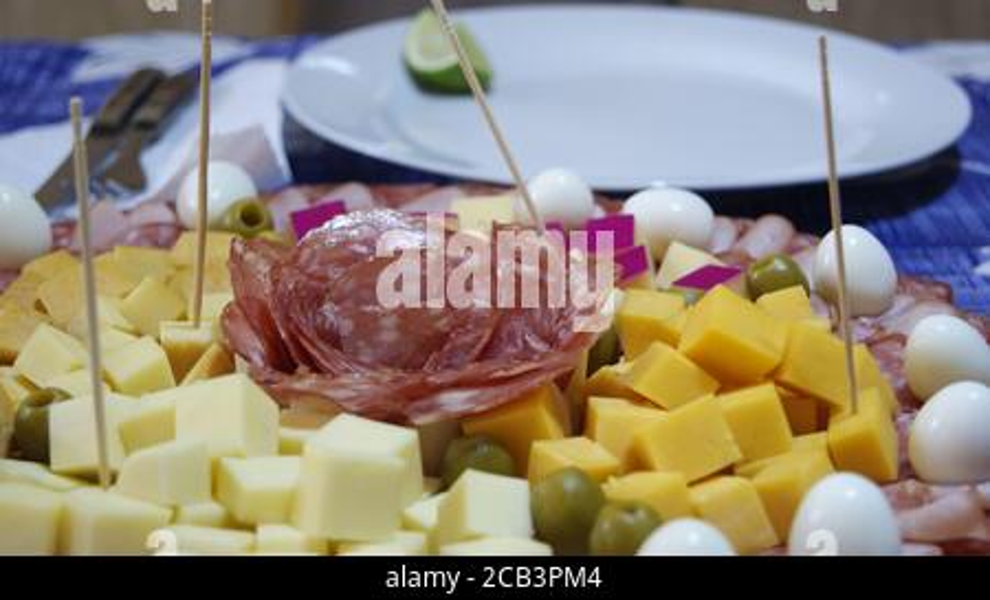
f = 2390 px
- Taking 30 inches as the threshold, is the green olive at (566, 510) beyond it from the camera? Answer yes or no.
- no
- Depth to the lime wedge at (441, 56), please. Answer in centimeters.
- 89.8 centimeters or so.
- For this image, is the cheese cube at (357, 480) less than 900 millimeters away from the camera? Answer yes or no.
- yes
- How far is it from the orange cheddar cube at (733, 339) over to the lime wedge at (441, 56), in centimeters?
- Roughly 35.2 centimeters.
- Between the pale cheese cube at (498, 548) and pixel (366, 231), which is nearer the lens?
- The pale cheese cube at (498, 548), I think.
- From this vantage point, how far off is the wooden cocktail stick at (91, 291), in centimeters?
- That's 53.1 centimeters.
